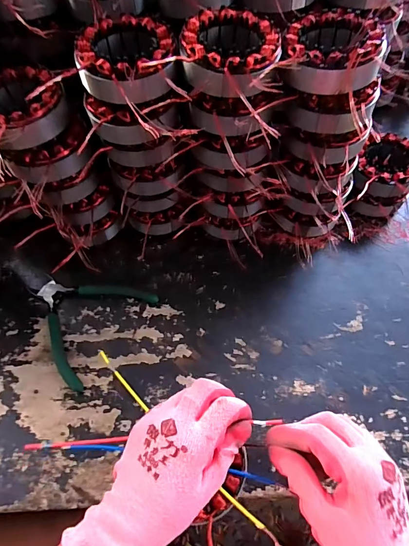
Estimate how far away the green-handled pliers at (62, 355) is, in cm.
40.3
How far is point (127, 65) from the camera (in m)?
0.285
